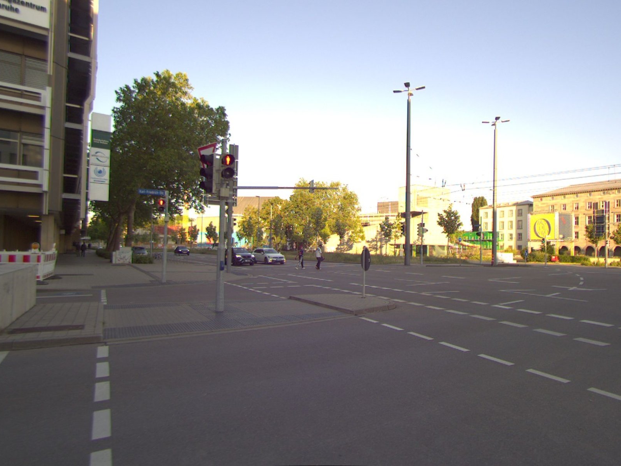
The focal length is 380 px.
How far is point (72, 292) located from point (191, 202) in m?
36.0

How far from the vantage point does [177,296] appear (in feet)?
33.8

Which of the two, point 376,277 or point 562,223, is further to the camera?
point 562,223

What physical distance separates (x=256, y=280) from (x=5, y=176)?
1469 centimetres

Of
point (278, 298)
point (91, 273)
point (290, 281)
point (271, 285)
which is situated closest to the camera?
point (278, 298)

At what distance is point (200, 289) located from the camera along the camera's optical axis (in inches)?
477

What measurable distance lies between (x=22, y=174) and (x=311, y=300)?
20.1 metres

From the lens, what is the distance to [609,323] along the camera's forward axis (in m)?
7.10

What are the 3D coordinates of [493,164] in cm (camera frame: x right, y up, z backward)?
(1891, 676, -3893)

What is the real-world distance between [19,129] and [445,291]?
23.2 m

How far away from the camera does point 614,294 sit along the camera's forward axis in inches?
436

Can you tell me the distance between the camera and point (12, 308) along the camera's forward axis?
6.38 metres

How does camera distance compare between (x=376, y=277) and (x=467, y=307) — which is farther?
(x=376, y=277)

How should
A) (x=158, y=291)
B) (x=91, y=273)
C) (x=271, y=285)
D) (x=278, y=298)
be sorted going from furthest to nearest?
(x=91, y=273) > (x=271, y=285) > (x=158, y=291) > (x=278, y=298)

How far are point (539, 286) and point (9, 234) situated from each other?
113ft

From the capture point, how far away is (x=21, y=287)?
23.5 ft

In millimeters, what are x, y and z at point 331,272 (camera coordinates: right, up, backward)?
(1140, -2048, -20573)

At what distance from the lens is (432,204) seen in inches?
2913

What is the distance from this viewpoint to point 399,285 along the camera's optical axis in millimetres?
13448

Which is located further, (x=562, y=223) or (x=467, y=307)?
(x=562, y=223)

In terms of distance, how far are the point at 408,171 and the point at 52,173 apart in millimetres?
24961

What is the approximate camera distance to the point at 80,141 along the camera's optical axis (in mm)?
23196

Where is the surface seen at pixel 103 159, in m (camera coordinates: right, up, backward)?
(-12.66, 4.29, -23.83)
